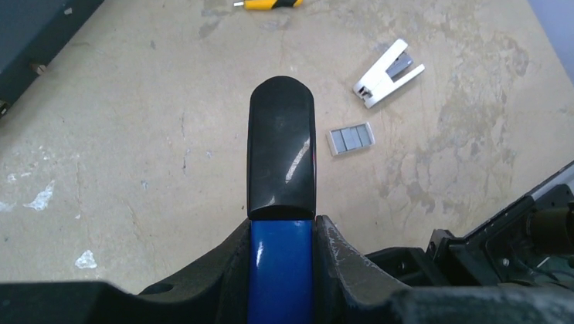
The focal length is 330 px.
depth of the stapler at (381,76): 414 millimeters
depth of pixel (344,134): 401 millimeters
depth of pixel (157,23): 384 millimeters
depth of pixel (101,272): 318 millimeters
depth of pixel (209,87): 383 millimeters
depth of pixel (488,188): 455 millimeters
